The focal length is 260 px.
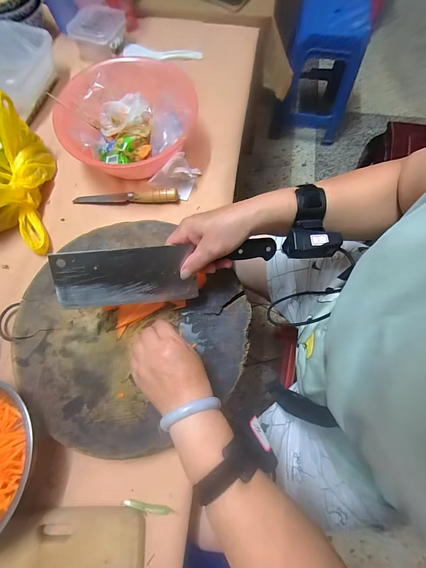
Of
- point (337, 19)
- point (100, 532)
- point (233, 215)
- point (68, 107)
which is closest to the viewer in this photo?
point (233, 215)

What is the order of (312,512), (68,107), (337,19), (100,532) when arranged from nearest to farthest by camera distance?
1. (100,532)
2. (312,512)
3. (68,107)
4. (337,19)

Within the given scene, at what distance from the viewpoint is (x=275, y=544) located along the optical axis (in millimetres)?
222

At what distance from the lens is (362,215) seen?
1.089ft

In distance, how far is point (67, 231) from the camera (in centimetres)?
50.8

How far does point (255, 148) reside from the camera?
146.3cm

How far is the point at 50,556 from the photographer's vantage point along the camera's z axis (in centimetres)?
35.0

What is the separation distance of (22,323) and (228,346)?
32.7 cm

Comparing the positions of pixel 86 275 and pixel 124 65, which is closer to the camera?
pixel 86 275

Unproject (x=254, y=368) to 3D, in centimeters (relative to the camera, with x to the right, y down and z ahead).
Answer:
(17.4, 35.2, 109.7)

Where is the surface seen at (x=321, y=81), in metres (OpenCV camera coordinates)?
(0.620, -1.157, 1.508)

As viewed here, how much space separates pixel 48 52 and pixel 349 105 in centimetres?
156.5

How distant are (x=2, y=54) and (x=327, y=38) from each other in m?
1.14

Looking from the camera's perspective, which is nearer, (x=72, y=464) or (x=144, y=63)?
(x=72, y=464)

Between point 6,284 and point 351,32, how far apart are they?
1.48 metres

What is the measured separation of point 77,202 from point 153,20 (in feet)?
1.83

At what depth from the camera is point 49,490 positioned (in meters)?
0.38

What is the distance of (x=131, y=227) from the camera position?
456 mm

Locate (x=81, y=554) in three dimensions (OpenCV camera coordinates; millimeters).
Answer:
(-174, 359, 350)

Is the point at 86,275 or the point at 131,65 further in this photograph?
the point at 131,65

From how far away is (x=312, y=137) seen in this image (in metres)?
1.46

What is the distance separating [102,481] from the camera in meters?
0.39

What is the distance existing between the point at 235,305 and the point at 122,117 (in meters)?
0.43
